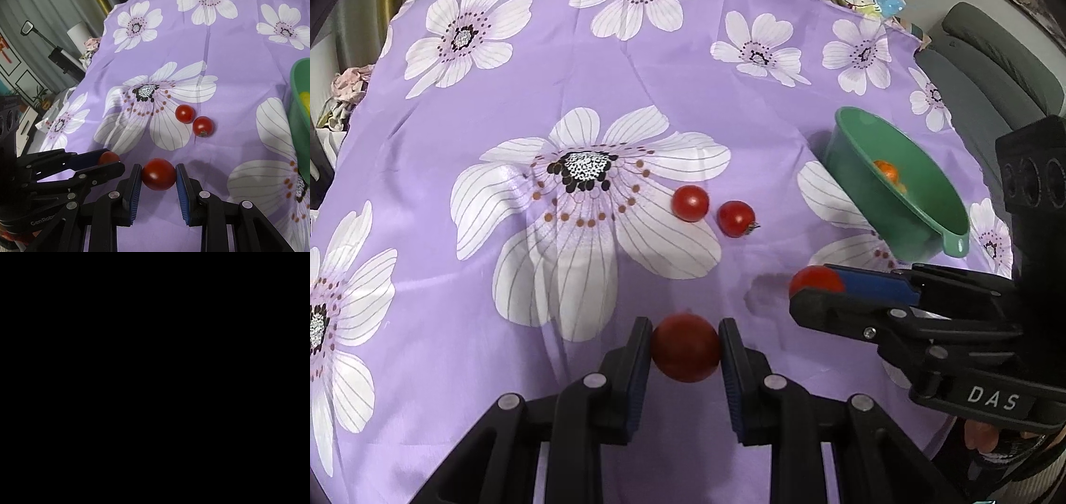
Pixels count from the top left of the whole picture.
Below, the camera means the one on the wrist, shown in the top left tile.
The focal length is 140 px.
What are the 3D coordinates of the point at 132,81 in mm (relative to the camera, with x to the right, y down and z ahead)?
(-56, -109, 337)

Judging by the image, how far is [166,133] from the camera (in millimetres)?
218

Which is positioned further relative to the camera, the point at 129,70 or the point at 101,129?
the point at 129,70

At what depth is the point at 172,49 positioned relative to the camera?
0.372m

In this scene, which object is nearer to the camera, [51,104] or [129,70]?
[129,70]

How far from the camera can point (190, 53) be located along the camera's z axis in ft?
1.063

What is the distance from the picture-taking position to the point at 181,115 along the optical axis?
0.674ft

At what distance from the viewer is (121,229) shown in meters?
0.147

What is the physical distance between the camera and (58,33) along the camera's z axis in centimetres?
103.1

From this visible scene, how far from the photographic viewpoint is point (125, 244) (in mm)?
132

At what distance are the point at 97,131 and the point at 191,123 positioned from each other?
15.5cm

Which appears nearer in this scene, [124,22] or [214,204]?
[214,204]

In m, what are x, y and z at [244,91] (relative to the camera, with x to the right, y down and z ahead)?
(0.128, -0.051, 0.174)

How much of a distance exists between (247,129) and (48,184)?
0.731 ft

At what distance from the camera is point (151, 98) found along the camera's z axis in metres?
0.247

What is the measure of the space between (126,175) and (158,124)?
0.313 feet

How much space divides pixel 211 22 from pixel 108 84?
1.323 ft
